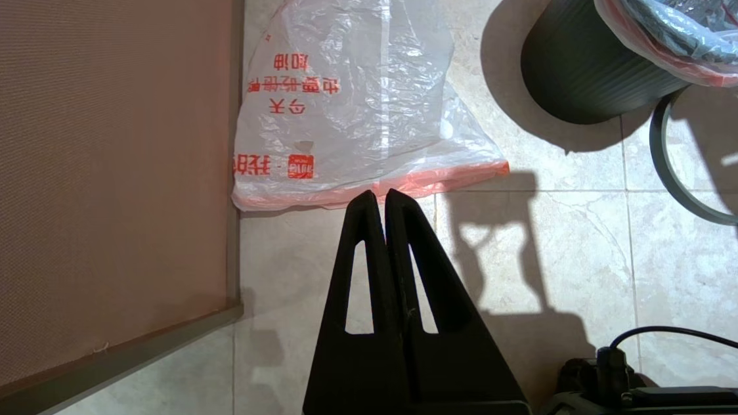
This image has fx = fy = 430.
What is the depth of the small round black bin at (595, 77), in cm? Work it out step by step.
Real size ≈ 17.7 cm
Edge pixels: (537, 19), (630, 111)
Size in pixels = √((630 - 537)² + (111 - 19)²) = 131 px
Distance from the camera = focal length × real size / size in pixels = 430 × 17.7 / 131 = 58.1 cm
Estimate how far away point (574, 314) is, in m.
0.654
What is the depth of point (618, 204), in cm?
67.3
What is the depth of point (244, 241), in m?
0.658
